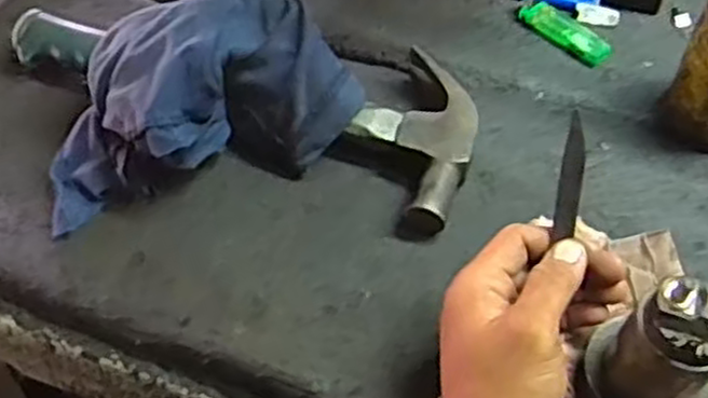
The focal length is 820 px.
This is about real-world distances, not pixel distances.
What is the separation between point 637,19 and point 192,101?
0.358 meters

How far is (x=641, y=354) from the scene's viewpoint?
1.288 ft

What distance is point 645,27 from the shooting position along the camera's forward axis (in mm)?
646

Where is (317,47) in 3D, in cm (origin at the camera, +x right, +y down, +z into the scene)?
(-2.3, -9.8, 54.6)

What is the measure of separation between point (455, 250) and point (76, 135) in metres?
0.267

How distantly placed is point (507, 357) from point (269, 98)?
256 millimetres

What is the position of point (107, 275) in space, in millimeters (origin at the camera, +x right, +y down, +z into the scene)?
(-154, 49, 515)

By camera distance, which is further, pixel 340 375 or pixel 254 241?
pixel 254 241

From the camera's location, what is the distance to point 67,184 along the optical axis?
0.551 m

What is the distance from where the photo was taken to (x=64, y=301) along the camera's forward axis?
50.0 cm

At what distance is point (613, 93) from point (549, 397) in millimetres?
302

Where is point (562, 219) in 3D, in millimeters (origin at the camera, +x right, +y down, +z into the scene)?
(111, 11, 430)

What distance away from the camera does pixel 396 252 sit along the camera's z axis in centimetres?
52.6

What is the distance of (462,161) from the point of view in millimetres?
536

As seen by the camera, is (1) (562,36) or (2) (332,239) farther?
(1) (562,36)

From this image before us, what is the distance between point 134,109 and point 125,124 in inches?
0.74

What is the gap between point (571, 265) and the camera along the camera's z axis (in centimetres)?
41.5

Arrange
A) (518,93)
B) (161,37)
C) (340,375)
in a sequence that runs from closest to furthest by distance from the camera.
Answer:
(340,375) → (161,37) → (518,93)

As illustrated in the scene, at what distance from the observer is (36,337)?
513 millimetres

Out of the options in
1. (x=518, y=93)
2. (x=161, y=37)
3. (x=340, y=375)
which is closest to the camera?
(x=340, y=375)

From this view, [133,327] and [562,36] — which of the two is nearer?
[133,327]

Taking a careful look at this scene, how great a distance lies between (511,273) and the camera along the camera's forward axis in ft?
1.395

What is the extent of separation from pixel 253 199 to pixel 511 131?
0.625 ft
